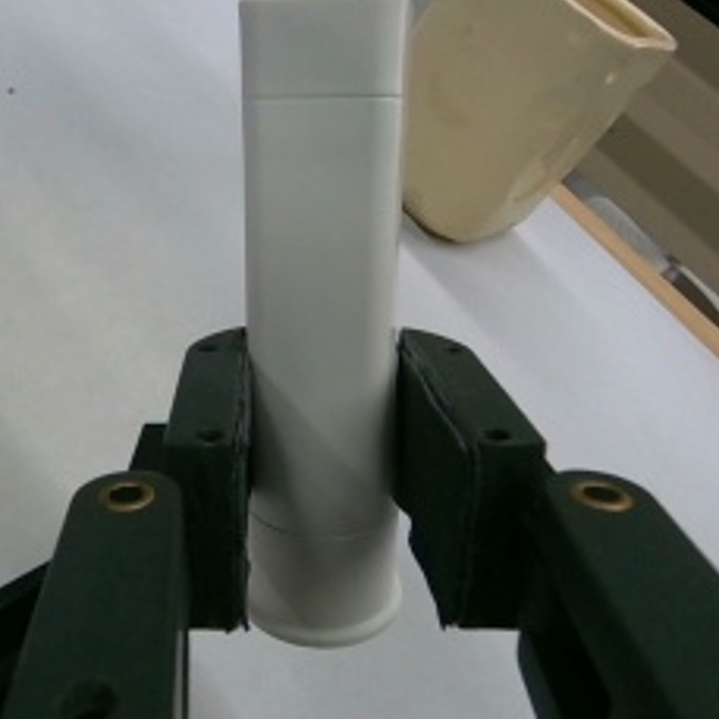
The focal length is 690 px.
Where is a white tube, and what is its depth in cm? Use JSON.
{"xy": [318, 281], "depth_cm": 8.4}
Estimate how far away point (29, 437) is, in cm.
16.8
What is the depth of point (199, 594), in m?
0.076
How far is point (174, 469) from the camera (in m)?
0.074
